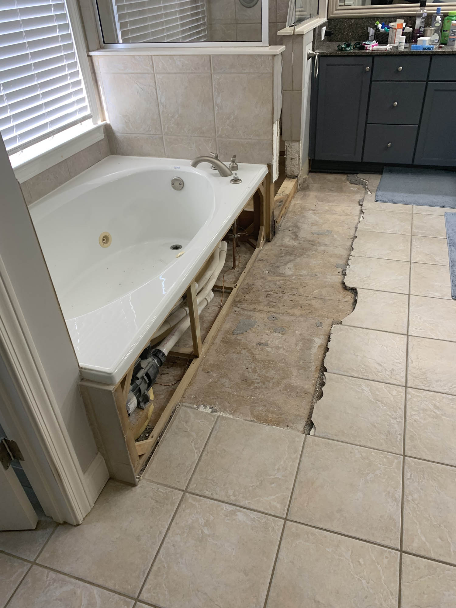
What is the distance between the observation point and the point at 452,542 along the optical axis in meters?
1.29

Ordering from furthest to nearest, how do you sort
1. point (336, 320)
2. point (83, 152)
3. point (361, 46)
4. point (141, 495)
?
1. point (361, 46)
2. point (83, 152)
3. point (336, 320)
4. point (141, 495)

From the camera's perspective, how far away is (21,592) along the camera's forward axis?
1231mm

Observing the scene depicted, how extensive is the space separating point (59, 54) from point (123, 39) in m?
0.41

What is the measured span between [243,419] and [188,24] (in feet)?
7.18

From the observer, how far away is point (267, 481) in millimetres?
1477

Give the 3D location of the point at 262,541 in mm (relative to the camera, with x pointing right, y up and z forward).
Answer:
(98, -678, 1317)

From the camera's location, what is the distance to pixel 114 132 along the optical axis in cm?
275

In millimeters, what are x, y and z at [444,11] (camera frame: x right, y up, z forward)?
(1532, 2074, 3268)

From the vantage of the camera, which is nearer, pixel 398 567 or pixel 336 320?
pixel 398 567

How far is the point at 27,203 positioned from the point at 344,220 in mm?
1882

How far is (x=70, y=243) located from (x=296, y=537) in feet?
5.45

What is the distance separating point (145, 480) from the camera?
4.93 ft

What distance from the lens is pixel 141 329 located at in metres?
1.41

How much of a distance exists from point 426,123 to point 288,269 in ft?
5.59

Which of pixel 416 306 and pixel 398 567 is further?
pixel 416 306

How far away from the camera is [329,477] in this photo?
1.48 m

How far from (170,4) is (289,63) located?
2.67ft

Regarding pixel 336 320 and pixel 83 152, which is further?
pixel 83 152

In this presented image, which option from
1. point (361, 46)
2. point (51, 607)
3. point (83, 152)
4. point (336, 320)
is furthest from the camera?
point (361, 46)

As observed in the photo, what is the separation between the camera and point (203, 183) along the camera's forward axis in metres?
2.46

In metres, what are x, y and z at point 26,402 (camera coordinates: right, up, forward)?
(-0.49, -0.24, 1.13)

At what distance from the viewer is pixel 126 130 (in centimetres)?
272
